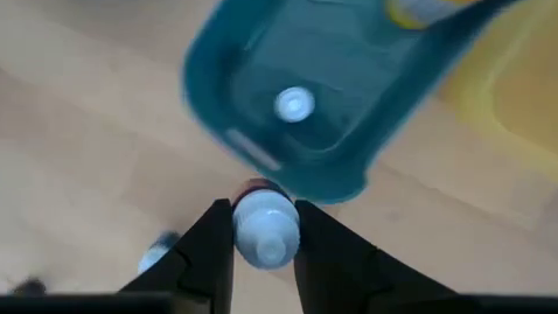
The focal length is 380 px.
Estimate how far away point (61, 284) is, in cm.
27.2
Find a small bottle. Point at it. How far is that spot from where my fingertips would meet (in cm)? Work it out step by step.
Where the fingertips would meet: pixel (266, 219), depth ≈ 10.9 cm
Small bottle: pixel (265, 229), depth ≈ 8.7 cm
Forward = object depth − fingertip depth = 8.7 − 10.9 = -2.2 cm
Right of the fingertips ≈ -0.2 cm
Down from the fingertips ≈ -0.1 cm
Total distance = √(forward² + right² + down²) = √((-2.2)² + (-0.2)² + (-0.1)²) = 2.2 cm
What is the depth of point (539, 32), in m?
0.202
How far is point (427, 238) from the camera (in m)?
0.225
